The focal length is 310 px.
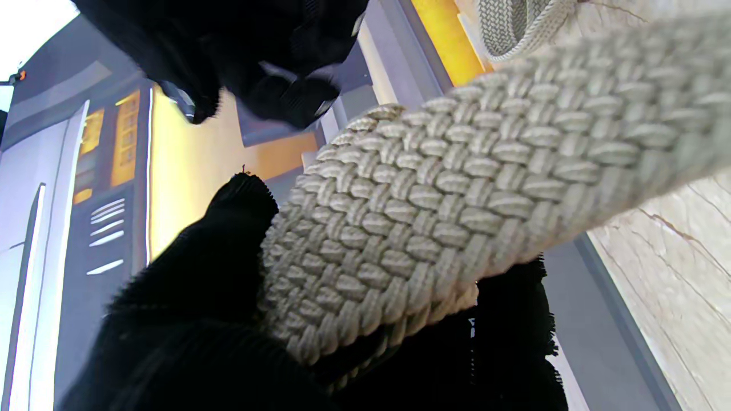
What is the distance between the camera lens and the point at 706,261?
0.210m

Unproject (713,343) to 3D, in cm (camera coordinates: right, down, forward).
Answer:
(27.3, 9.8, 23.3)

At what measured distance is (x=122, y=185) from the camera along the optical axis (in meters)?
0.609

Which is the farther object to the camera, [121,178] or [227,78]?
[121,178]

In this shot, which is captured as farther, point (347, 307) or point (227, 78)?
point (227, 78)

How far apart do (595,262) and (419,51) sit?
0.407 m

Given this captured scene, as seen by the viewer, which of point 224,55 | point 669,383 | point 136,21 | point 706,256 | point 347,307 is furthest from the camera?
point 669,383

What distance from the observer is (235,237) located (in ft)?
0.244

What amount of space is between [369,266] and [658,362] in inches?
17.29

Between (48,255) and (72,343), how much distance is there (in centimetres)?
20.3

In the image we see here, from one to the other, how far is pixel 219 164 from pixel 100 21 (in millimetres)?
480

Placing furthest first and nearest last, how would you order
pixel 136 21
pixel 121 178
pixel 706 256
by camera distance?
pixel 121 178
pixel 706 256
pixel 136 21

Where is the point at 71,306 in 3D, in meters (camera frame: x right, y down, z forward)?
(-0.506, 0.159, 0.545)

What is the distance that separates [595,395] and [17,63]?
1594 mm

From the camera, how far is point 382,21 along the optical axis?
55.8 cm

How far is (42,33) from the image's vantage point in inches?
35.93

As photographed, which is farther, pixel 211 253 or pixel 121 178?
pixel 121 178

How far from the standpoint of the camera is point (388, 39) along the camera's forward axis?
0.544 meters

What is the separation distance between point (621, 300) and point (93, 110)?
1056 millimetres

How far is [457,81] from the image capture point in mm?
493

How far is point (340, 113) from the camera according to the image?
526 millimetres

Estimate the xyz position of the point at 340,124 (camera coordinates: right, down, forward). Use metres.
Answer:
(-0.028, -0.152, 0.518)

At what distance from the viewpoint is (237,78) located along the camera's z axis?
0.156 metres
